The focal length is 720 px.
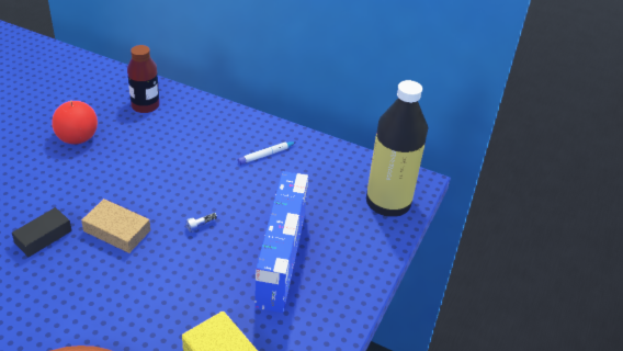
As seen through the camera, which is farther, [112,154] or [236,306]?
[112,154]

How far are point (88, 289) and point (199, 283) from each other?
0.469 ft

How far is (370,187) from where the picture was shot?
3.453 ft

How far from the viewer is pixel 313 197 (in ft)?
3.531

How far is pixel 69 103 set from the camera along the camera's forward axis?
109.9cm

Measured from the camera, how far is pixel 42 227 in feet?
3.149

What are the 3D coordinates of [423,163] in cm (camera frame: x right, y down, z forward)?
(23.2, -2.5, 152.6)

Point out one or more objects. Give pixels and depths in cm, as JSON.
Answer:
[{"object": "bottle", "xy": [143, 80], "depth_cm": 115.3}, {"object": "box", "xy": [281, 242], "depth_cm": 90.2}]

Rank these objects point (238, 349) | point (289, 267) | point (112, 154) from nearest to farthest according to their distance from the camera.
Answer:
point (238, 349), point (289, 267), point (112, 154)

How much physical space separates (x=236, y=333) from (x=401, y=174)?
322 millimetres

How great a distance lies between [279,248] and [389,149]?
209mm

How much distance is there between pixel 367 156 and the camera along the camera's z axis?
115.5cm

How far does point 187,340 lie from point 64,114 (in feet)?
1.463

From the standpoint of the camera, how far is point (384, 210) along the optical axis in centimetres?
105.2

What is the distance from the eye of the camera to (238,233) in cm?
101.3

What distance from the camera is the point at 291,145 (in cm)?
115.3

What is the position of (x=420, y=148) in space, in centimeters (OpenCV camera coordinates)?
(14.6, -3.6, 98.6)

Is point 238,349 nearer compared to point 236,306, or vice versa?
point 238,349
